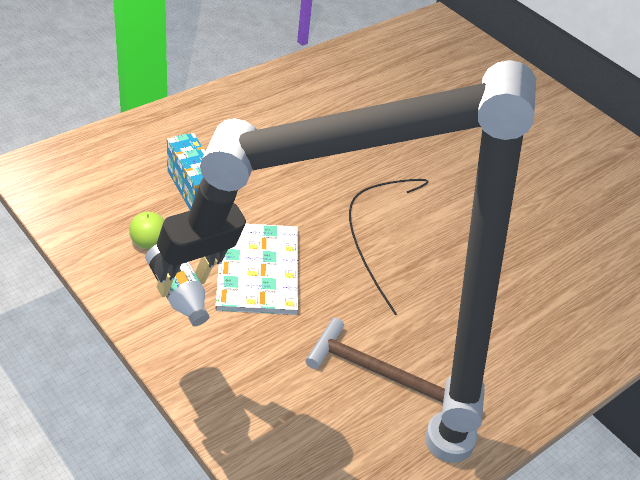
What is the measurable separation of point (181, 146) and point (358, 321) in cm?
53.3

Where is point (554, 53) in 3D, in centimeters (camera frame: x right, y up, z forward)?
(61.1, 48.6, 236.0)

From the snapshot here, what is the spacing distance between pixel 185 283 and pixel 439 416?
19.73 inches

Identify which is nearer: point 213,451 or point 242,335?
point 213,451

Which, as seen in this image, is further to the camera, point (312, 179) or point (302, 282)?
point (312, 179)

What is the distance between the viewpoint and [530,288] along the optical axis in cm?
184.0

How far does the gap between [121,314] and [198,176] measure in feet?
1.090

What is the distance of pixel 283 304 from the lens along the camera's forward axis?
5.648ft

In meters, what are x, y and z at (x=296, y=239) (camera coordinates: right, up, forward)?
(-0.048, 0.001, 1.849)

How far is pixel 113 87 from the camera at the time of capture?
3.712 metres

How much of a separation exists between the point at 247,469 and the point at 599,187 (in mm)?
1097

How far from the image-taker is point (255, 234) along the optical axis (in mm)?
1847

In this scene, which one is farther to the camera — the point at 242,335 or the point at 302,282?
the point at 302,282

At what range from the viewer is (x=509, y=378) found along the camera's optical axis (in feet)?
5.481

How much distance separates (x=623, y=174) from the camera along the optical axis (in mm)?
2136

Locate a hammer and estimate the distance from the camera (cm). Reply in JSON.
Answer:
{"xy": [367, 362], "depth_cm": 163.5}

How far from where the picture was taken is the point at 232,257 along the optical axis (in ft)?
5.888

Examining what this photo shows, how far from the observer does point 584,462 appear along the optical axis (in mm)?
2662
